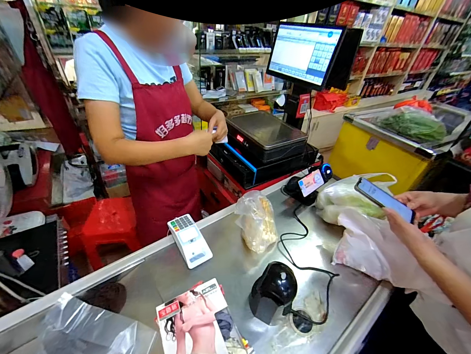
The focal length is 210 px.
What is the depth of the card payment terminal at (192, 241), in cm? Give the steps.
Edges: (178, 217), (201, 263)
True size ≈ 17.0 cm
Size in pixels = √((201 − 178)² + (263 − 217)²) = 51 px
Depth = focal length × true size / size in pixels = 210 × 17.0 / 51 = 70.0 cm
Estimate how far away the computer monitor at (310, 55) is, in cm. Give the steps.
Edges: (334, 25), (315, 89)
True size ≈ 30.1 cm
Size in pixels = √((334 − 315)² + (89 − 25)²) = 67 px
Depth = focal length × true size / size in pixels = 210 × 30.1 / 67 = 94.3 cm
